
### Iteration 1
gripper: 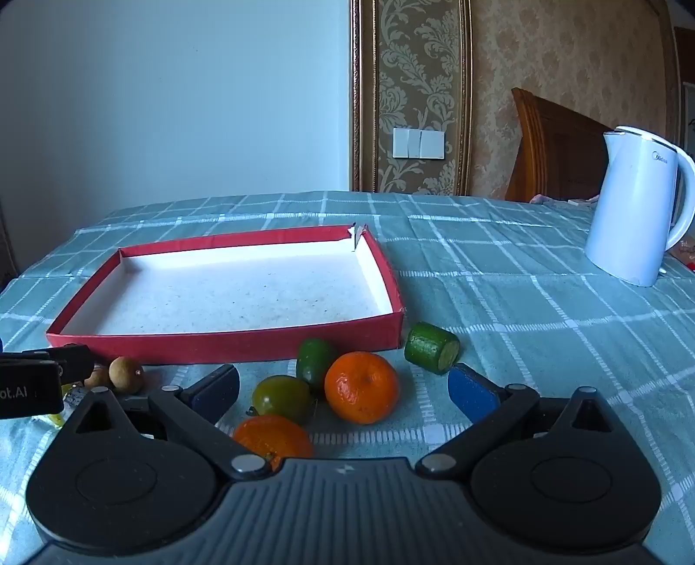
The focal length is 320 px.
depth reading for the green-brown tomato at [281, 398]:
170 mm

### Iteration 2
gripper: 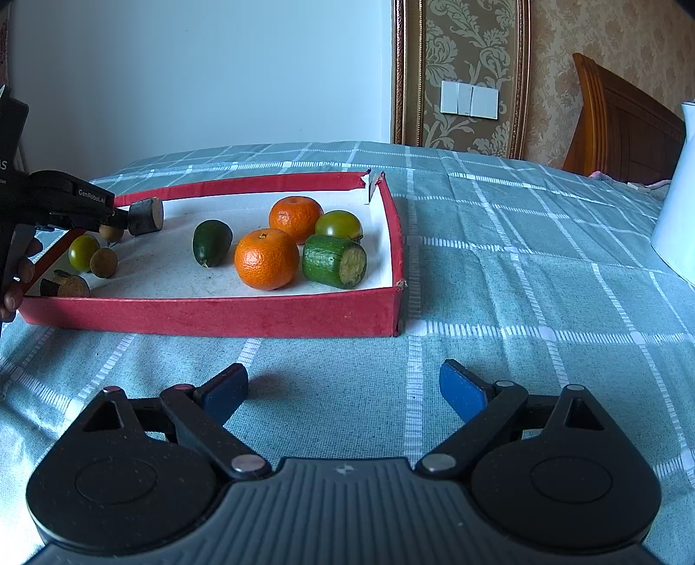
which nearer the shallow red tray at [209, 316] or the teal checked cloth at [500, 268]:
the shallow red tray
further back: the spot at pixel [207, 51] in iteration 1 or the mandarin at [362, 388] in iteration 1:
the spot at pixel [207, 51] in iteration 1
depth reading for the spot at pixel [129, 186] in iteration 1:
758 mm
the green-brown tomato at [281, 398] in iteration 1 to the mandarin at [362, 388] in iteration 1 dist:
45 mm
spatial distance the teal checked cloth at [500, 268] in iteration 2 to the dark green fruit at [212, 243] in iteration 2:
216 mm
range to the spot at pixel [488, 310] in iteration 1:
293 mm
